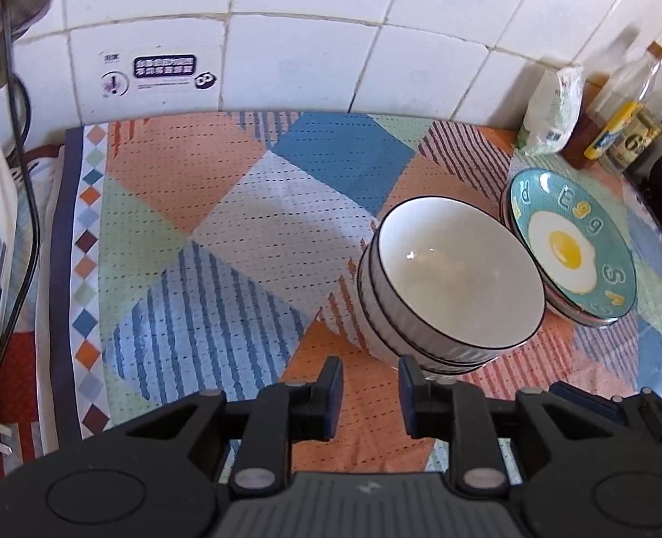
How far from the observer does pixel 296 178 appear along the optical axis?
371mm

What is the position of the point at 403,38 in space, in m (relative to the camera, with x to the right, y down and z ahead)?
(0.072, -0.246, 0.361)

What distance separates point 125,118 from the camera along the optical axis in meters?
0.347

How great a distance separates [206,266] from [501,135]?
45.4 cm

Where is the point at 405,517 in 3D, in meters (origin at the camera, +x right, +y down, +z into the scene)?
(0.011, 0.038, 0.050)

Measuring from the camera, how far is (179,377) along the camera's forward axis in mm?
256

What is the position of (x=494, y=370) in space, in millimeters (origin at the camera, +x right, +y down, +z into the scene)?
(143, 89, 316)

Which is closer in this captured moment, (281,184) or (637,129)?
(281,184)

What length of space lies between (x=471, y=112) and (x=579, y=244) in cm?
23.2

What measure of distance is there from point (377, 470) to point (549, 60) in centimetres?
53.1

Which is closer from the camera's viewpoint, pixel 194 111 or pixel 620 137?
pixel 194 111

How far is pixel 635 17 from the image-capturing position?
34.1 cm

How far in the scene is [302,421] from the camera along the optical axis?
9.6cm

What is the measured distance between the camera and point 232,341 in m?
0.279

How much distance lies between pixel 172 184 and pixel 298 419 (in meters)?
0.299

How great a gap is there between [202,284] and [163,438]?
0.746 ft

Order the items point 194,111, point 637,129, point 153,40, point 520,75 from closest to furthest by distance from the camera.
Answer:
1. point 153,40
2. point 194,111
3. point 520,75
4. point 637,129

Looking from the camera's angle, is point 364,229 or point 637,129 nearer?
point 364,229

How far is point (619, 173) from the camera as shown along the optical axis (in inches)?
23.07

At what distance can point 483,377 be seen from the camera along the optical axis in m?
0.310

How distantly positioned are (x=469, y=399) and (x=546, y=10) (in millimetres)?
480

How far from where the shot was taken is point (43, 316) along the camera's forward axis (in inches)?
9.65

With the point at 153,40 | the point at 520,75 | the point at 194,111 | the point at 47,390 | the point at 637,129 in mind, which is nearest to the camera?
the point at 47,390
